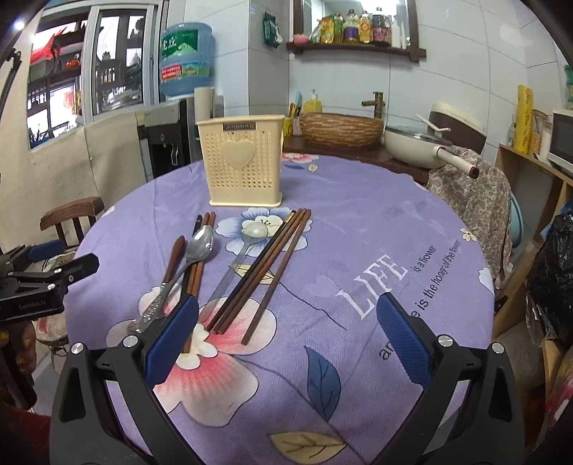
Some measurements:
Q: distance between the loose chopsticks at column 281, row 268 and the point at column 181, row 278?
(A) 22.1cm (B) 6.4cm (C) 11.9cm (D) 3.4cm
C
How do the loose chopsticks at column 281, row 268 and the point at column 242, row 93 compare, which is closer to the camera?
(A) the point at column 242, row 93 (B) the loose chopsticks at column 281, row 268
B
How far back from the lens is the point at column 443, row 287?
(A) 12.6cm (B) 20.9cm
B
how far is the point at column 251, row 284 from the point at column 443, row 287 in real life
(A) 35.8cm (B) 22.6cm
B
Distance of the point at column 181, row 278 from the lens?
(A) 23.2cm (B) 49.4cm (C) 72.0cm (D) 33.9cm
A
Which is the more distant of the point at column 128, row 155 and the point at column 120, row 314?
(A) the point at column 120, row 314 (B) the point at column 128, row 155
B
